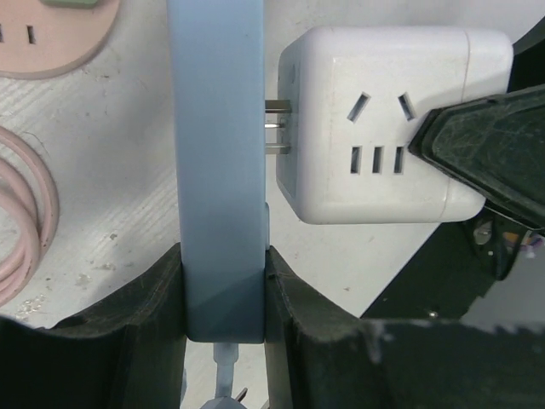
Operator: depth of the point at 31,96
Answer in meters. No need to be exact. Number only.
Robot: 0.19
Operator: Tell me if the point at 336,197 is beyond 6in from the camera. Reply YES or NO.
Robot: NO
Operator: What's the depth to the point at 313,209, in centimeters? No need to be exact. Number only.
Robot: 11
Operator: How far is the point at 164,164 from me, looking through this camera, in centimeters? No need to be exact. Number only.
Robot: 23
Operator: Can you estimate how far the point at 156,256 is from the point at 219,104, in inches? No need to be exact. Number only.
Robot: 7
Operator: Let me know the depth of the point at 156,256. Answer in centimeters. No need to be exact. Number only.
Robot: 24
